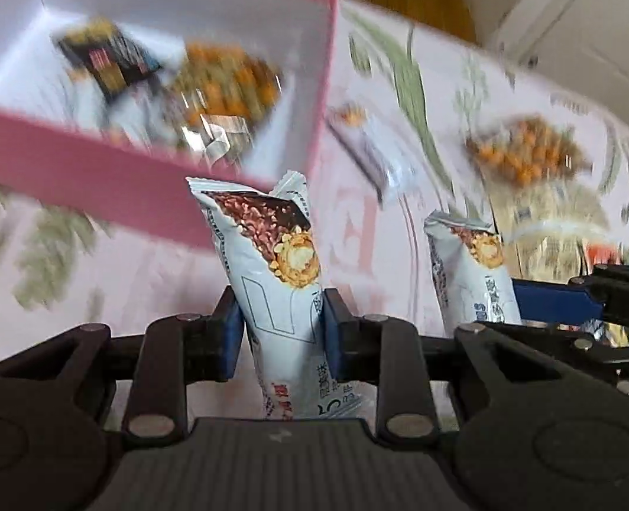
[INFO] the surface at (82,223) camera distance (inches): 11.5
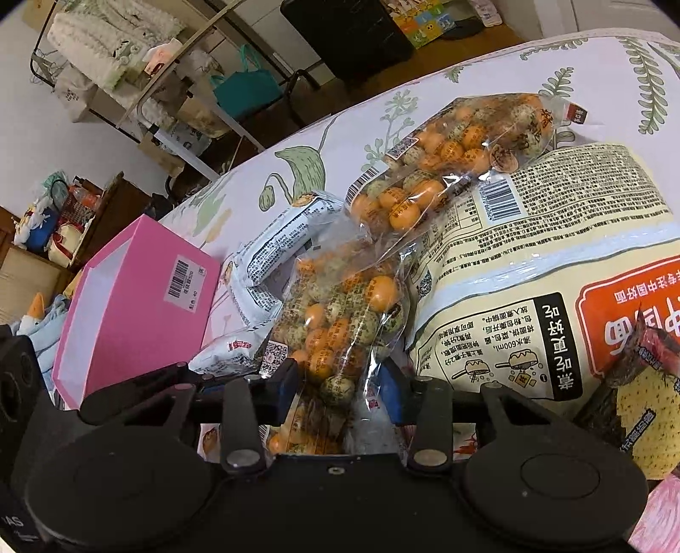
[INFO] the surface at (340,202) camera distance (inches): 9.8
